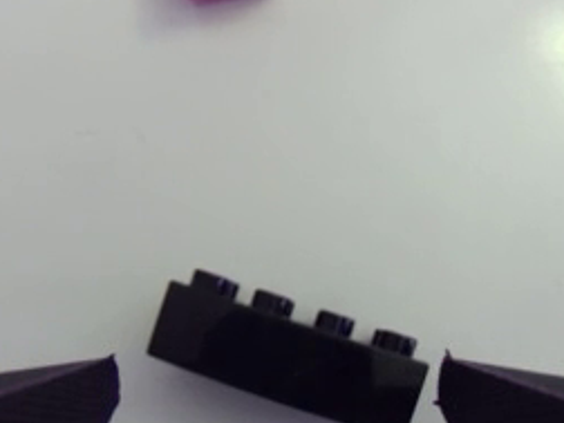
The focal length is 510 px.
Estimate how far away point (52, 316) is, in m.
0.149
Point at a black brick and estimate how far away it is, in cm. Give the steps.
Pixel: (287, 354)
Edges: (159, 310), (420, 396)
Size in pixels = √((420 - 159)² + (396 - 310)²) = 275 px
Real size ≈ 6.3 cm
Depth = focal length · real size / size in pixels = 510 · 6.3 / 275 = 11.7 cm
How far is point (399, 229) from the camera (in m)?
0.144
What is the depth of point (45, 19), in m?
0.168
